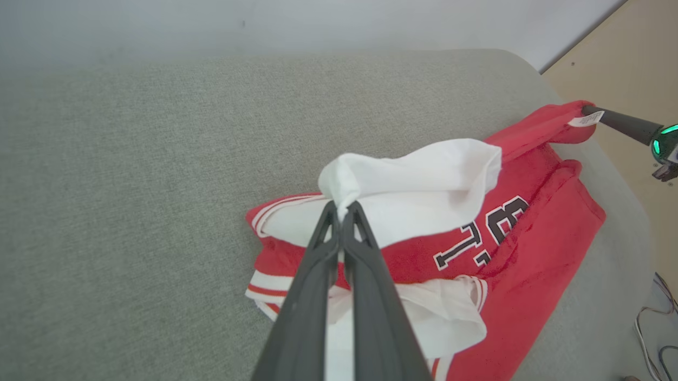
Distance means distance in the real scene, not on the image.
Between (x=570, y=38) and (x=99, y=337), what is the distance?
1.387 m

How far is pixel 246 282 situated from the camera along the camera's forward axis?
0.538 ft

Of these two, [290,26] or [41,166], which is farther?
[290,26]

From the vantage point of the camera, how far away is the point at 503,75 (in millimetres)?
464

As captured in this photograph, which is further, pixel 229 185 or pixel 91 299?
pixel 229 185

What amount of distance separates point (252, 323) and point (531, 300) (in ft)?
0.773

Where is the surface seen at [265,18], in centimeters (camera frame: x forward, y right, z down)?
(41.0, -12.0, -27.8)

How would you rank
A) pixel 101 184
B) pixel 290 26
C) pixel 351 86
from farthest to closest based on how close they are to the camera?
1. pixel 290 26
2. pixel 351 86
3. pixel 101 184

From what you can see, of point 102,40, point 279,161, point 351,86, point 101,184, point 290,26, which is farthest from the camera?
point 290,26

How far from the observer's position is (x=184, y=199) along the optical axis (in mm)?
172

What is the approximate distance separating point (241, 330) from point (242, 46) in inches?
17.65

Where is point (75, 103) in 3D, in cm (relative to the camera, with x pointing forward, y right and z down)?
(17.7, -19.0, -6.3)

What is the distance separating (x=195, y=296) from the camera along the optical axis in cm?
15.2

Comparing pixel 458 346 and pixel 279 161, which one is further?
pixel 279 161

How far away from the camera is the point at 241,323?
0.506 ft

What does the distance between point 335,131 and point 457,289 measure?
16.3cm

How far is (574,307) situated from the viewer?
288 mm

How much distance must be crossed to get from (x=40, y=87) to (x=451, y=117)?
1.290 feet

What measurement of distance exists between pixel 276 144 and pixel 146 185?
95mm

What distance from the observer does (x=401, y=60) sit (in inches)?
14.47

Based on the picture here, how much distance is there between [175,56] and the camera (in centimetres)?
40.0

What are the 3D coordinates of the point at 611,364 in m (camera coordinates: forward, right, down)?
(0.286, 0.306, 0.197)

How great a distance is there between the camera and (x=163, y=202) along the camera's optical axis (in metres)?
0.166
